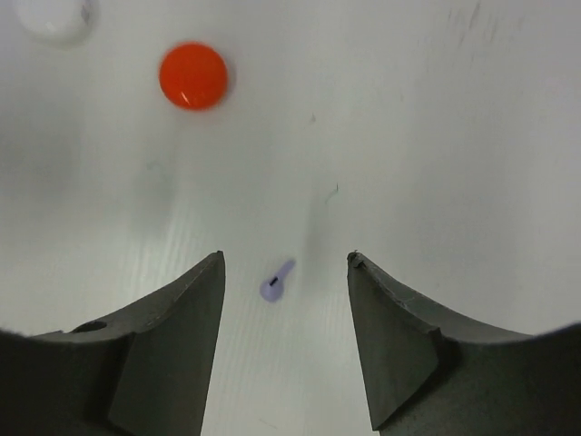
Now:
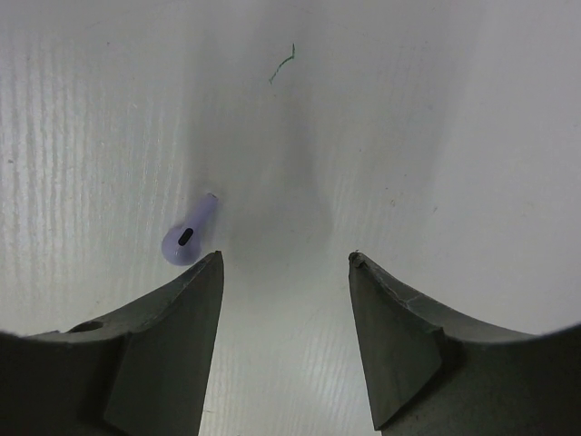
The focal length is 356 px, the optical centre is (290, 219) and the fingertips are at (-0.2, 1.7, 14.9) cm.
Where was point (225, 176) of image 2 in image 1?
[300, 250]
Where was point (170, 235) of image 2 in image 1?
[265, 283]
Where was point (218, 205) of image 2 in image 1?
[296, 265]
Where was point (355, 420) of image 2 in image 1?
out of view
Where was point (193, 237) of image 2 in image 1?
[277, 282]
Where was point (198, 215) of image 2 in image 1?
[282, 270]
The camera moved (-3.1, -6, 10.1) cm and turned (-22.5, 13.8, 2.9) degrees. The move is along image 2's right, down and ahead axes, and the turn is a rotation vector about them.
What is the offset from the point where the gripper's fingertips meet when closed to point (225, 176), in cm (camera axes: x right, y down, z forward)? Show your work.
In image 1: (300, 250)
Lens distortion: small
With the camera's turn undone = (300, 250) rotated by (22.5, -13.8, -2.9) degrees = (208, 107)
Disparity in y = 107 − 176 = -69 px
Pixels from centre = 107 − 219 = -112 px
Depth = (focal length × move down − pixels from centre × move ahead) ÷ disparity = (356 × (-6) − (-112) × 10.1) ÷ (-69) = (-2136 − (-1131.2)) ÷ (-69) = -1004.8 ÷ (-69) = 14.6 cm
Right of the camera = (x − centre x) × depth ÷ focal length = (225 − 290) × 14.6 ÷ 356 = -2.7 cm
Down from the camera = (y − centre y) × depth ÷ focal length = (176 − 219) × 14.6 ÷ 356 = -1.8 cm
Offset = (right, down, depth) − fingertips = (-2.7, -1.8, 14.6) − (-0.2, 1.7, 14.9) = (-2.5, -3.5, -0.3) cm
Between the fingers? no
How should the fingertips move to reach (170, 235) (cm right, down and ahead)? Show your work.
In image 1: (265, 283)
Lens distortion: small
With the camera's turn undone = (265, 283) rotated by (22.5, -13.8, -2.9) degrees = (174, 144)
Disparity in y = 144 − 235 = -91 px
Pixels from centre = 144 − 219 = -75 px
Depth = (focal length × move down − pixels from centre × move ahead) ÷ disparity = (356 × (-6) − (-75) × 10.1) ÷ (-91) = (-2136 − (-757.5)) ÷ (-91) = -1378.5 ÷ (-91) = 15.1 cm
Right of the camera = (x − centre x) × depth ÷ focal length = (170 − 290) × 15.1 ÷ 356 = -5.1 cm
Down from the camera = (y − centre y) × depth ÷ focal length = (235 − 219) × 15.1 ÷ 356 = 0.7 cm
Offset = (right, down, depth) − fingertips = (-5.1, 0.7, 15.1) − (-0.2, 1.7, 14.9) = (-4.9, -1.0, 0.2) cm
Between the fingers? maybe
